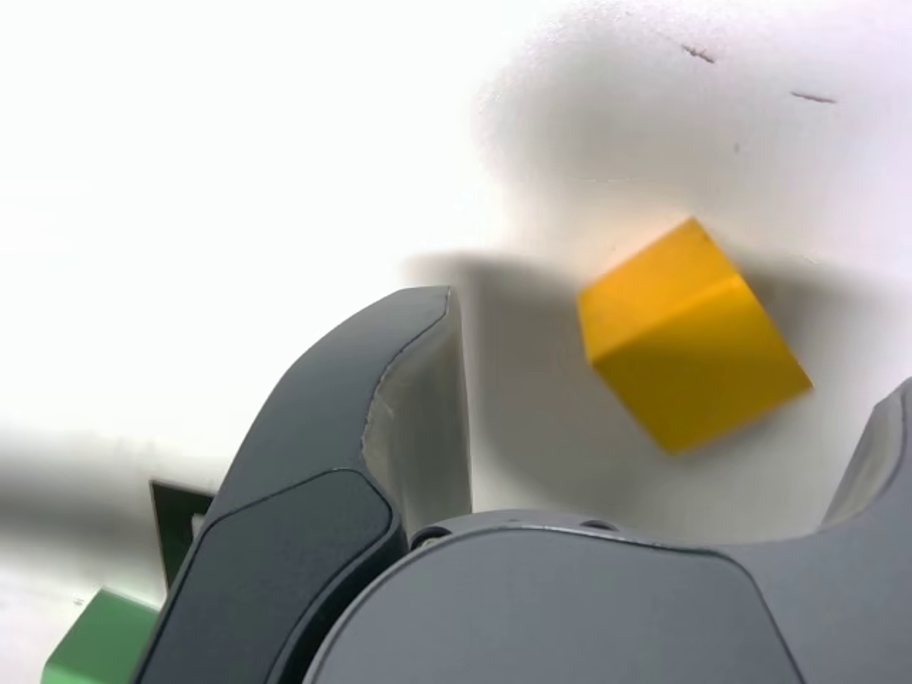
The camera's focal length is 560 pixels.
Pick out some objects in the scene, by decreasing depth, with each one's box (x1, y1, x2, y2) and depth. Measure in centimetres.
1. green block: [41, 590, 157, 684], 27.4 cm
2. black plastic part: [150, 480, 214, 589], 25.1 cm
3. yellow cube: [579, 219, 811, 452], 13.7 cm

